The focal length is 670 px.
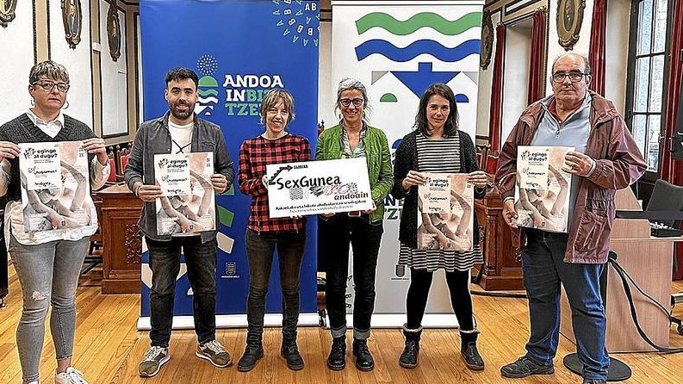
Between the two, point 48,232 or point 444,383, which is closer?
point 48,232

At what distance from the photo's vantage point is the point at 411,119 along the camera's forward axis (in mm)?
4194

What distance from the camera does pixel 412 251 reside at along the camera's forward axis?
3.42 meters

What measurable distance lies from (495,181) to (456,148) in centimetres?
26

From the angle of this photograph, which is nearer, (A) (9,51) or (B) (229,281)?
(B) (229,281)

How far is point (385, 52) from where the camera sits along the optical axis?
412 centimetres

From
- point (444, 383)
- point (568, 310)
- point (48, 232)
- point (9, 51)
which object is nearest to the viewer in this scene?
point (48, 232)

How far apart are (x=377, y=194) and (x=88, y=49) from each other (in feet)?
21.0

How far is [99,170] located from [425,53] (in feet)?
6.84

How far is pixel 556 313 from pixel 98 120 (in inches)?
282

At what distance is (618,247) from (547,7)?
186 inches

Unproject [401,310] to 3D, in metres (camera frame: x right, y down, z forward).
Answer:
(0.39, 0.76, 4.34)

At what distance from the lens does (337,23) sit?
4.08 m

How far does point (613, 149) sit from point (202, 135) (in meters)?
1.91

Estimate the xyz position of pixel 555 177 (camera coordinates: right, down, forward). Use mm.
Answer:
(945, -63, 2990)

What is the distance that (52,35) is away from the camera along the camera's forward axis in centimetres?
714

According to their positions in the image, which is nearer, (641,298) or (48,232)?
(48,232)

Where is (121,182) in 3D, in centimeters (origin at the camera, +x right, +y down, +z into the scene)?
(-188, -8, 572)

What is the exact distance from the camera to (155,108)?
393 centimetres

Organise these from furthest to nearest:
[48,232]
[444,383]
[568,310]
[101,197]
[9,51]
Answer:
[9,51] > [101,197] > [568,310] > [444,383] > [48,232]

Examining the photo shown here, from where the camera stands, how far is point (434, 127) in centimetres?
334

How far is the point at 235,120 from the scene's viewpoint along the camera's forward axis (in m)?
4.02

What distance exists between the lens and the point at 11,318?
4.38 m
